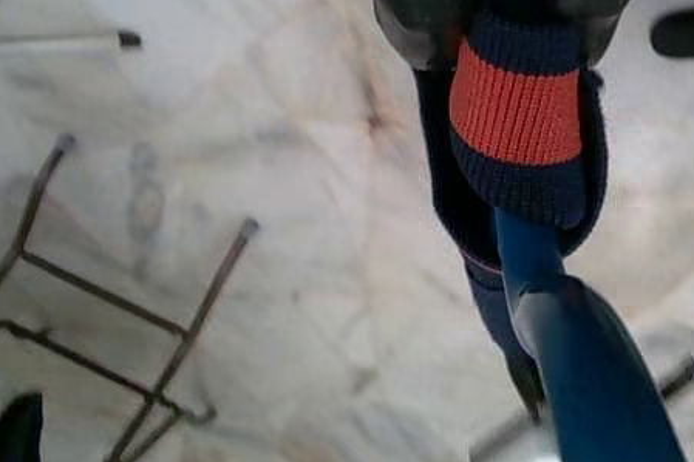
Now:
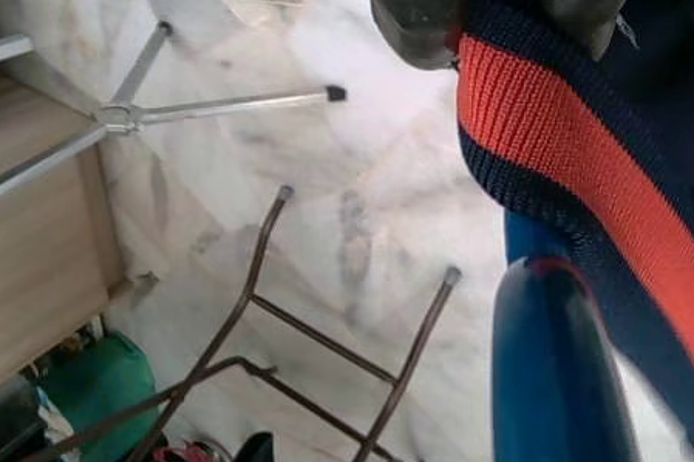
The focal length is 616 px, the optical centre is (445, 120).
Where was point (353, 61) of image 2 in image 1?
[152, 6]
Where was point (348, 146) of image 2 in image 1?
[142, 95]
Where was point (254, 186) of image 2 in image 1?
[27, 134]
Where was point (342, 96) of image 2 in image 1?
[136, 42]
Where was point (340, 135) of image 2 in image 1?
[134, 83]
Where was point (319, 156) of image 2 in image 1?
[108, 105]
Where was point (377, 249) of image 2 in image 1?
[172, 203]
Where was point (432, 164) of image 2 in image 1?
[233, 118]
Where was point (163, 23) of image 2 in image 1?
out of view
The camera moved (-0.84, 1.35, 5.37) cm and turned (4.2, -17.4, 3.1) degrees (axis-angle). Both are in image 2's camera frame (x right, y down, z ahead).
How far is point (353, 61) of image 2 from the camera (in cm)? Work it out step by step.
In image 1: (152, 6)
Lens distortion: small
Without the rotation = (152, 6) rotated by (-4.2, 17.4, -3.1) degrees = (356, 70)
Shift in y = 70 - 61 = 9 px, too small to triangulate
Estimated depth ~ 108.2 cm
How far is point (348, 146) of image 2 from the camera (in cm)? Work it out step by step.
In image 1: (142, 95)
Lens distortion: small
Without the rotation = (142, 95) rotated by (-4.2, 17.4, -3.1) degrees = (350, 151)
Shift in y = 151 - 146 = 5 px, too small to triangulate
Estimated depth ~ 116.7 cm
